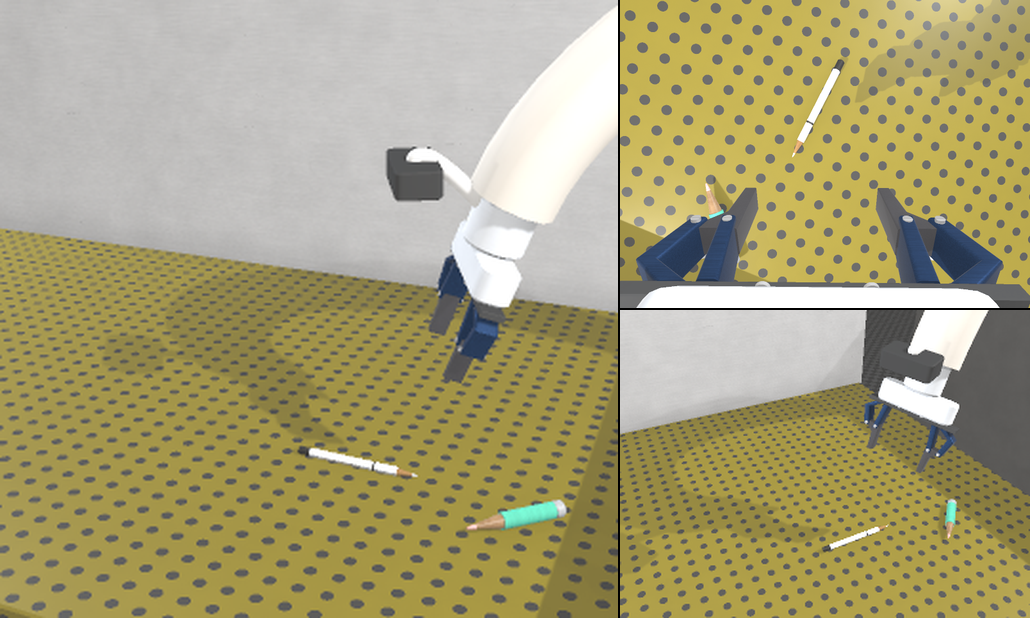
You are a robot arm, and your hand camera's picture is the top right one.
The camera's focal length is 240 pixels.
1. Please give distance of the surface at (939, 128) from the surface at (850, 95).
approximately 11.0 centimeters
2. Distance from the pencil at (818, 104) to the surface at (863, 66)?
approximately 6.8 centimeters
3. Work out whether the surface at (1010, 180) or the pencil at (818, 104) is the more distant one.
the surface at (1010, 180)
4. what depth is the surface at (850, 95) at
approximately 27.0 centimeters
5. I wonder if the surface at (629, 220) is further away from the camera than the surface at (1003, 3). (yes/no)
no
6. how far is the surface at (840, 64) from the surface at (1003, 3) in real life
approximately 20.9 centimeters
